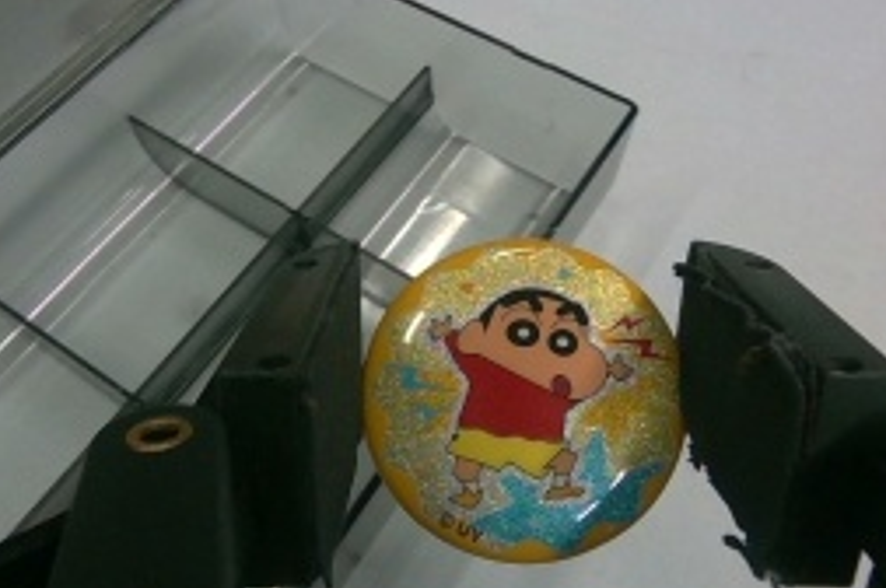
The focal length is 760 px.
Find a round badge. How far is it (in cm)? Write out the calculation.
Position in the image: (520, 372)
Edges: (523, 239), (523, 561)
Size in the image = 561 - 239 = 322 px
True size ~ 3.8 cm
Distance = focal length * true size / size in the image = 760 * 3.8 / 322 = 9.0 cm
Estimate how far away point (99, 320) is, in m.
0.203
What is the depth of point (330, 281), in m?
0.090
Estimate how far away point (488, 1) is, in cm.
26.4
